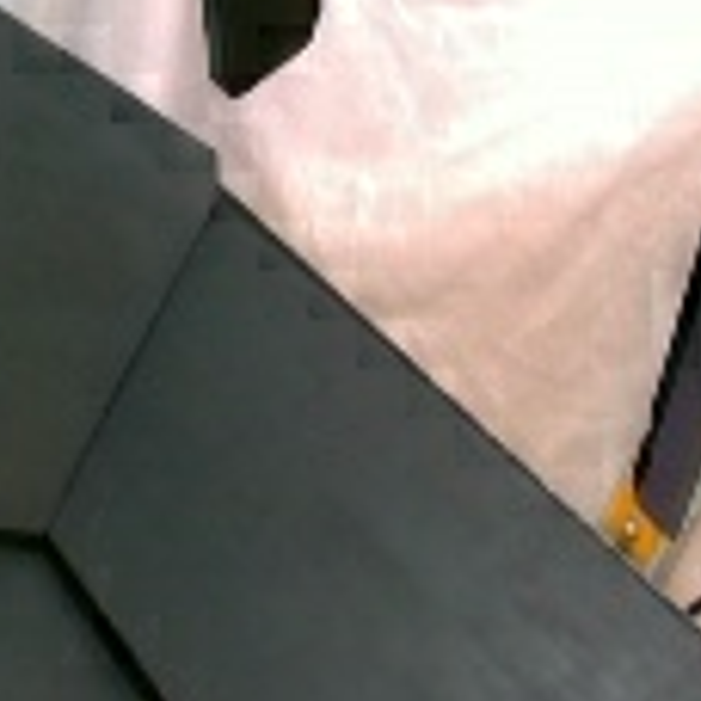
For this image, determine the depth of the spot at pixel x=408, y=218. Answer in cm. 63.3 centimetres
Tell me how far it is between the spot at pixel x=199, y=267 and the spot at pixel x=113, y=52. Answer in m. 0.296 metres
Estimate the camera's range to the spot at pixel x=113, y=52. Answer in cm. 82.6 centimetres
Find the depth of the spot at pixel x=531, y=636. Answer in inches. 17.5 inches
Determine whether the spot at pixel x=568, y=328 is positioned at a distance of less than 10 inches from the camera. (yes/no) no
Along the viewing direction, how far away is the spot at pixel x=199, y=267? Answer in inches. 23.4 inches
